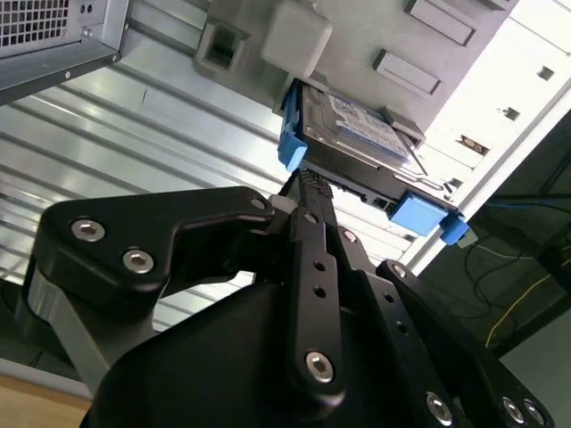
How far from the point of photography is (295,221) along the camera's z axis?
116mm

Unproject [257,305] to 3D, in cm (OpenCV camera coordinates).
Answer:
(-0.6, 2.2, 8.2)

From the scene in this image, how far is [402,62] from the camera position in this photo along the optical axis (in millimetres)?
290

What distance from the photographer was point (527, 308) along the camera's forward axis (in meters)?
1.543

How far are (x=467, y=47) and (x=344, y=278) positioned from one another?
10.71 inches

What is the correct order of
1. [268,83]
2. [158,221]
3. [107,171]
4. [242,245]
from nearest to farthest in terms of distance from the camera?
[158,221] < [242,245] < [268,83] < [107,171]

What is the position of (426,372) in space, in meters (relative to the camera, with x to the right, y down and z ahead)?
(0.030, 0.033, 0.073)

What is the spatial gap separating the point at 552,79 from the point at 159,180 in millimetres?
387

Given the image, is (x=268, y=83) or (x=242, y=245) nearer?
(x=242, y=245)

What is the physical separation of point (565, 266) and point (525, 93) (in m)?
1.307

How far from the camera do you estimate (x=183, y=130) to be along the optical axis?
348 mm

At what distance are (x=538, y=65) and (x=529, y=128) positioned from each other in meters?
0.058

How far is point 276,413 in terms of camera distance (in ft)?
0.197

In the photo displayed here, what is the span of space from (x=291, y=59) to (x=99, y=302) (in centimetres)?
14.5

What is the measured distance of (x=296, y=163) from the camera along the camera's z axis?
0.182 metres

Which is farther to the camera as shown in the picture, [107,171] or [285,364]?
[107,171]

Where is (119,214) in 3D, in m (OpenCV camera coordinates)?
(-0.037, 0.000, 0.079)

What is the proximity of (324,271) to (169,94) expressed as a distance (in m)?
0.292

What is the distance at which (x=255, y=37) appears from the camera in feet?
0.967

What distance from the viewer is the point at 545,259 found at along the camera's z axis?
133.2cm

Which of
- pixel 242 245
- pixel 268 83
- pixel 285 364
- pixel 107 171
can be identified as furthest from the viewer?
pixel 107 171

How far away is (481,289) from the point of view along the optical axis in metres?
1.505

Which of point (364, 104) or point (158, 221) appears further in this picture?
point (364, 104)
